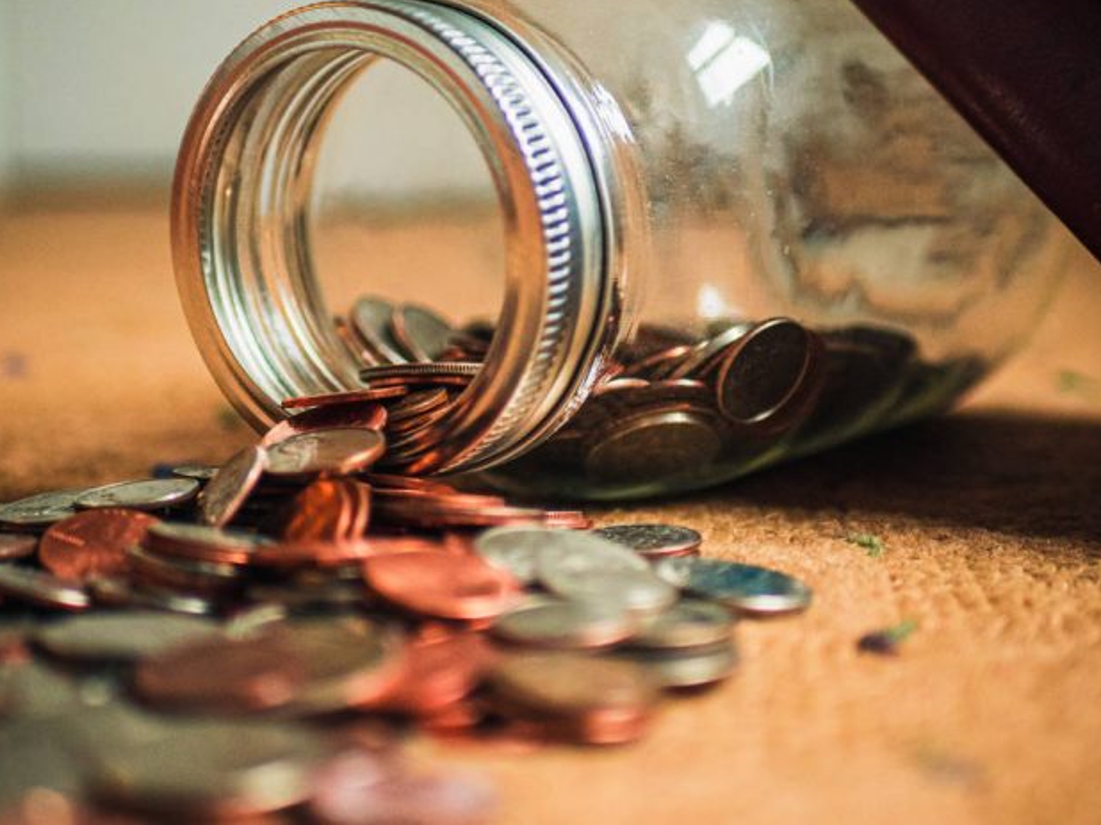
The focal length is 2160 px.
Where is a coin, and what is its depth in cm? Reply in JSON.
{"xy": [120, 635], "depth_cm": 28.0}
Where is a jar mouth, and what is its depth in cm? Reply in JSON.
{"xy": [521, 157], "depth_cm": 31.3}
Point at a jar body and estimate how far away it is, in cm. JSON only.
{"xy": [743, 216], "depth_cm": 34.0}
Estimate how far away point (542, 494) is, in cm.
36.4
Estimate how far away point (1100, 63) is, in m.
0.326
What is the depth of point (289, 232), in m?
0.375
